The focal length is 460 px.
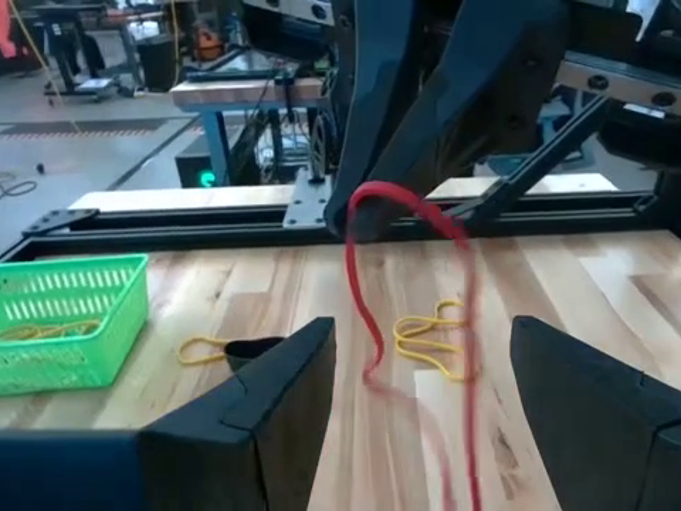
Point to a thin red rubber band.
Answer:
[355,270]

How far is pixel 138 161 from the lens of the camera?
3567 mm

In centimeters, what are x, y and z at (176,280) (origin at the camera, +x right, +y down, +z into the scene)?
(-16.5, 2.5, 48.5)

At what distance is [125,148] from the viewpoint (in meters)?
3.872

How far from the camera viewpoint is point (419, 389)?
12.91 inches

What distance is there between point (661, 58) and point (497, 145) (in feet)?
0.181

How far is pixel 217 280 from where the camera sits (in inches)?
18.86

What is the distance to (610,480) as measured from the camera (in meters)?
0.064

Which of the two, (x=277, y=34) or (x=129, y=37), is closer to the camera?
(x=277, y=34)

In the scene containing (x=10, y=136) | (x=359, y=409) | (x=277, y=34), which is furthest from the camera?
(x=10, y=136)

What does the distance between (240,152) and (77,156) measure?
2565 millimetres

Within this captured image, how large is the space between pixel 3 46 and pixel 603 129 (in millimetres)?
6280

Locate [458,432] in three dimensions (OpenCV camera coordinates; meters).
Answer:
(0.078, 0.116, 0.293)

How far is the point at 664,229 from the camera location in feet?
1.608

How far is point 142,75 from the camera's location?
5.364 meters

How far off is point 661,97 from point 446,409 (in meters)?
0.237

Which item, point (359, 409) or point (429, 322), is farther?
point (429, 322)

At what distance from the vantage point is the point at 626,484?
0.061 meters
